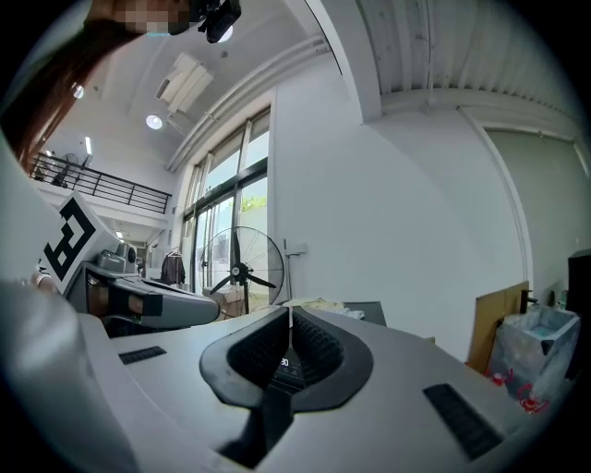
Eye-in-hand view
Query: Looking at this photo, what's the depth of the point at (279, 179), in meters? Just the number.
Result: 1.42
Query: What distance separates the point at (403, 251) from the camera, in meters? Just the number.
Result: 0.82
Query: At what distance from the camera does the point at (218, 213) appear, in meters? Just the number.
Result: 2.38
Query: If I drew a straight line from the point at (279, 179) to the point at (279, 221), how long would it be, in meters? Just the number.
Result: 0.46
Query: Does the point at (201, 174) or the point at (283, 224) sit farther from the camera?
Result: point at (201, 174)
